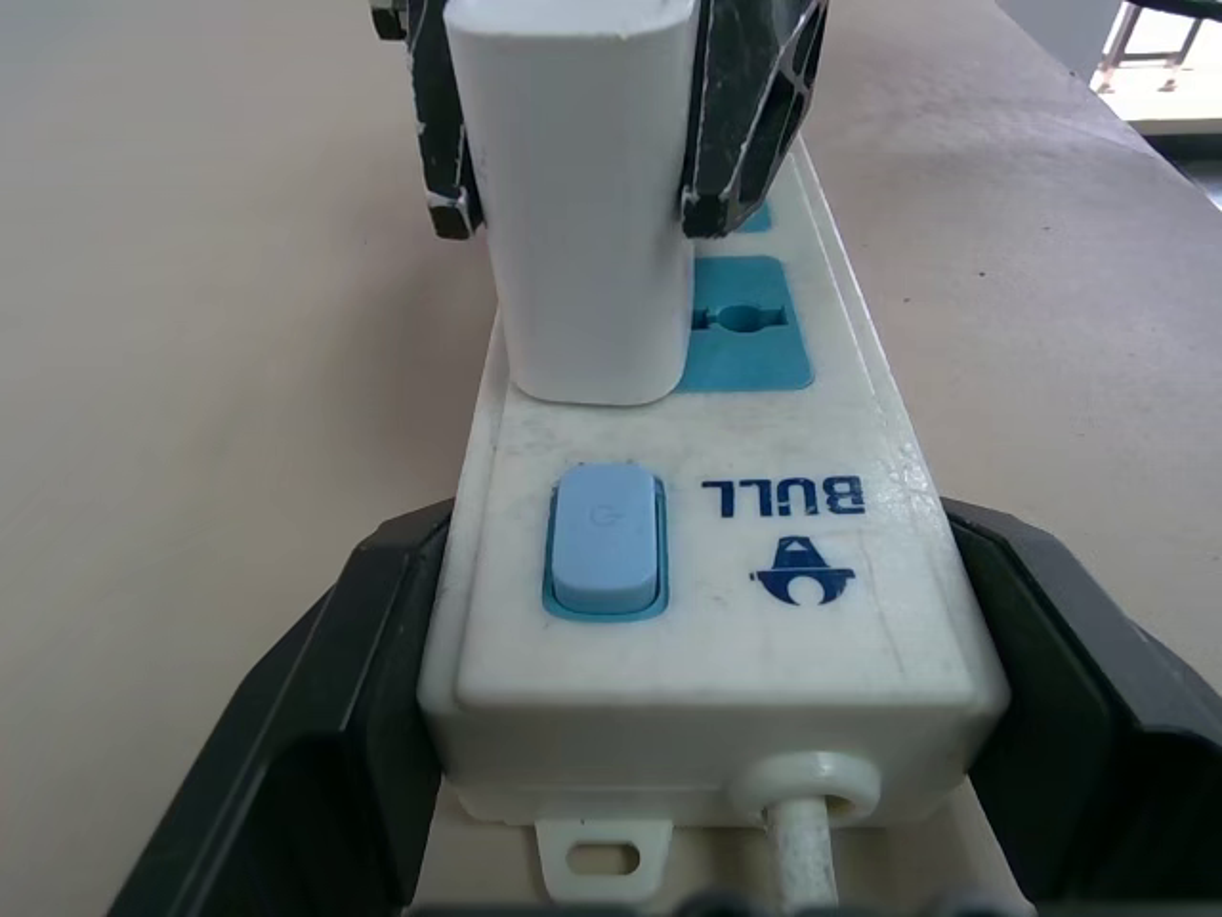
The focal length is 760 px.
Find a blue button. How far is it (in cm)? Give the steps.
Position in the image: (604, 524)
Edge pixels: (552, 539), (657, 539)
Size in the image = 657 - 552 = 105 px
Real size ≈ 1.1 cm
Depth = focal length · real size / size in the image = 760 · 1.1 / 105 = 8.0 cm
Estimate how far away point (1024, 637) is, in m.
0.071
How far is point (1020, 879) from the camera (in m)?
0.073
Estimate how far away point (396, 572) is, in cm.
7.7
